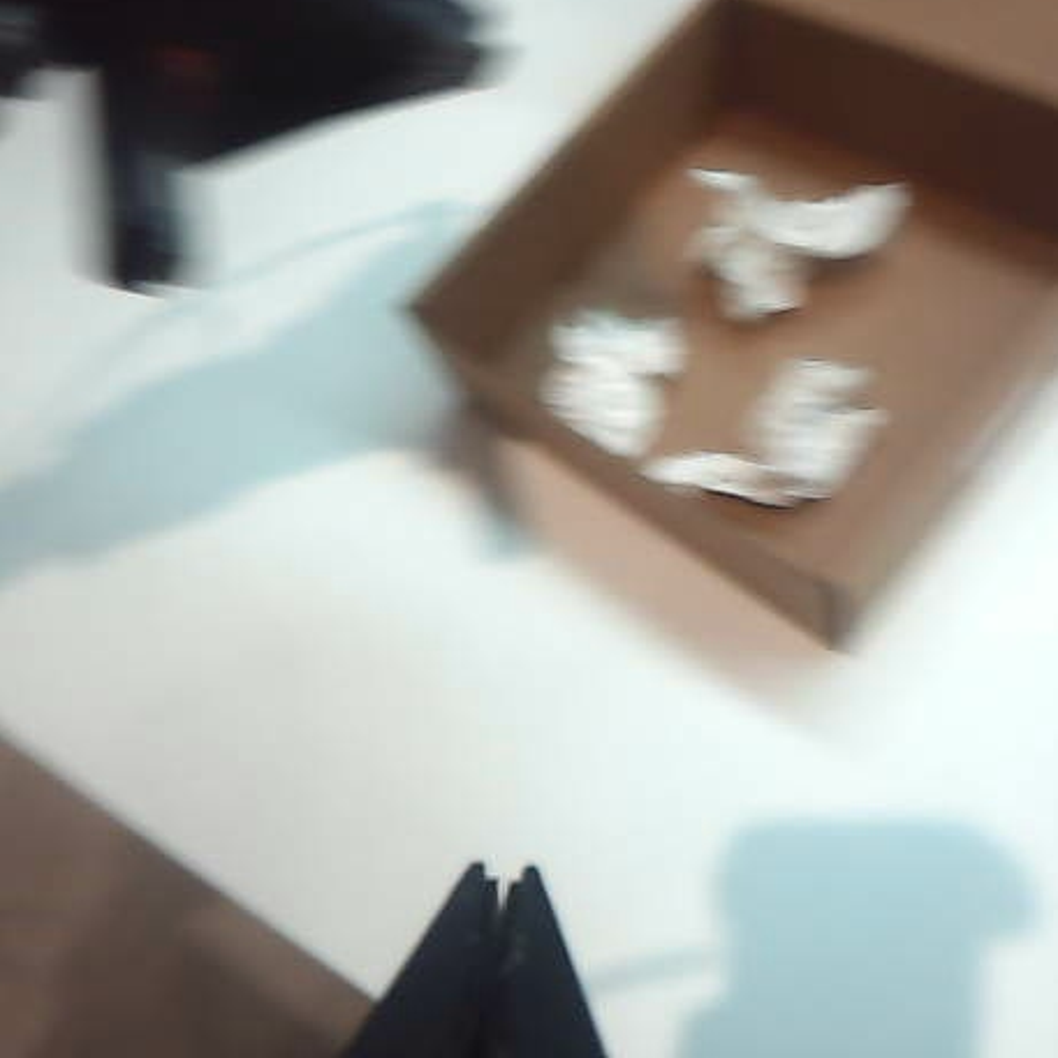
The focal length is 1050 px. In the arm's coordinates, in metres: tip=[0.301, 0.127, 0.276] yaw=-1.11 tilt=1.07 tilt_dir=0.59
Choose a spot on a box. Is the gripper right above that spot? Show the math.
Box: at (1031, 84)
Going straight down, the gripper lands at: (771, 1035)
Gap right in the image ≈ 0.112 m
Gap up in the image ≈ 0.287 m
Image right, in the arm's axes = (cos(yaw), sin(yaw)) = (cos(-1.11), sin(-1.11)) = (0.445, -0.896)
Image up, in the arm's axes = (-sin(yaw), cos(yaw)) = (0.896, 0.445)
Move = gap right · image right + gap up · image up = 0.112 · (0.445, -0.896) + 0.287 · (0.896, 0.445) = (0.307, 0.027) m
Goal = tip + move = (0.301, 0.127) + (0.307, 0.027) = (0.608, 0.154) m
Length of the move = √(0.307² + 0.027²) = 0.308 m
Lined up (within 0.02 m)? 0.308 ≥ 0.02, so no
